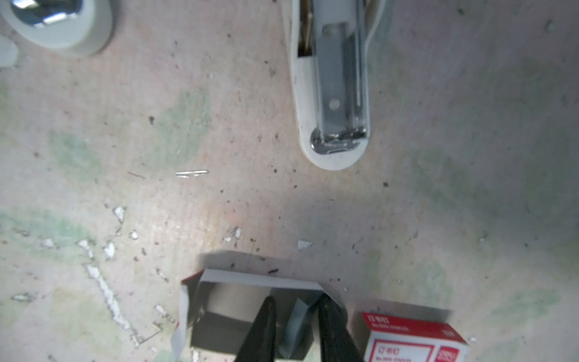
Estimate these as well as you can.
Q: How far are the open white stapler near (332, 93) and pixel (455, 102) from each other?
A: Around 0.060 metres
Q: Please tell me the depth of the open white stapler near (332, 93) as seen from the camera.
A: Around 0.068 metres
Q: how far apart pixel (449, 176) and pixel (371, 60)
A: Around 0.060 metres
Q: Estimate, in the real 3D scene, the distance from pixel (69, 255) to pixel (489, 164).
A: Around 0.187 metres
